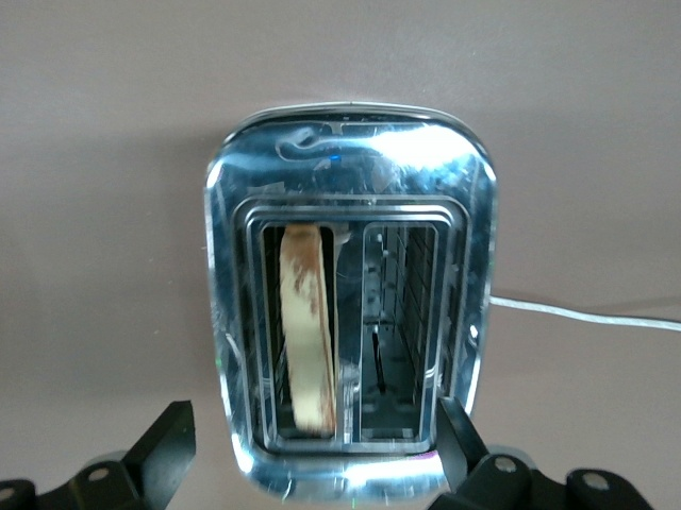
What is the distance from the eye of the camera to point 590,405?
1.507 feet

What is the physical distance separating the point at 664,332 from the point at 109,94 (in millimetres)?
588

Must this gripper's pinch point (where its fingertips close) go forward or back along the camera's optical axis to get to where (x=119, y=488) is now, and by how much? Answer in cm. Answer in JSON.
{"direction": "back", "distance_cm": 6.6}

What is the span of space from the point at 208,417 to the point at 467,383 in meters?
0.34

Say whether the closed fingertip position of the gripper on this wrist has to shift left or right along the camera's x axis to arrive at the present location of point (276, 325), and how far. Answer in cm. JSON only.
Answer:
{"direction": "left", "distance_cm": 2.7}

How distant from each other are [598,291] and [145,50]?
0.48 m

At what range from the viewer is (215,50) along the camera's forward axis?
1.120 ft

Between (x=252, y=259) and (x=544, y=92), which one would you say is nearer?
(x=252, y=259)

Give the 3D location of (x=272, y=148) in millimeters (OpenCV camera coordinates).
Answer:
(-33, -51, 193)

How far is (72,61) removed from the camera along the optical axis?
34.4 cm

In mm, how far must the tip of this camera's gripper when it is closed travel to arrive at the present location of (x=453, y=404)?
54

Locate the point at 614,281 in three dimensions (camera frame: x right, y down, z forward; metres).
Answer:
(0.272, 0.024, 0.409)

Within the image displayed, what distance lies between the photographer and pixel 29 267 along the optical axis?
16.00 inches

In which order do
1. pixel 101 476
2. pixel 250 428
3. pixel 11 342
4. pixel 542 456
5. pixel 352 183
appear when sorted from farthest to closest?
1. pixel 542 456
2. pixel 11 342
3. pixel 250 428
4. pixel 352 183
5. pixel 101 476

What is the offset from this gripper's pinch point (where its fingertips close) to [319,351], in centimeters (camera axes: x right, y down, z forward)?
(-0.2, -0.9, 5.8)

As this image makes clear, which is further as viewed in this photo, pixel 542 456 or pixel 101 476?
pixel 542 456

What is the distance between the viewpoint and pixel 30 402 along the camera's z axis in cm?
46.1

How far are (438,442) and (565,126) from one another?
320 millimetres

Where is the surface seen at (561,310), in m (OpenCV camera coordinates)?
(0.224, 0.056, 0.420)

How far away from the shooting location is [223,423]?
1.544 ft

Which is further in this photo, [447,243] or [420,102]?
[420,102]

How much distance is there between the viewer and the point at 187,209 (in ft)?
1.27

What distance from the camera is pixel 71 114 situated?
358 mm

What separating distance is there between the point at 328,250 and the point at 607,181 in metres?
0.31

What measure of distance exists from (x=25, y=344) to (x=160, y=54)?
13.26 inches

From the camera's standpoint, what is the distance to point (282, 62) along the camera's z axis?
0.34 meters

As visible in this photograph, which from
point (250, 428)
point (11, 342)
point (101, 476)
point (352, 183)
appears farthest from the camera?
point (11, 342)
